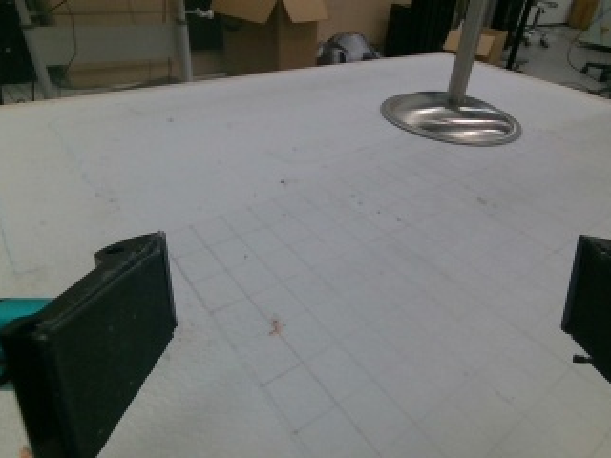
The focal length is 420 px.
How far is the spot at (485, 83) from me, looking through this camera?
=> Somewhere near 22.6in.
Camera-to-spot at (358, 50) range?
=> 99.0in or so.
If I'm looking through this camera, how far away is the spot at (537, 262)?
=> Estimated at 9.6in.
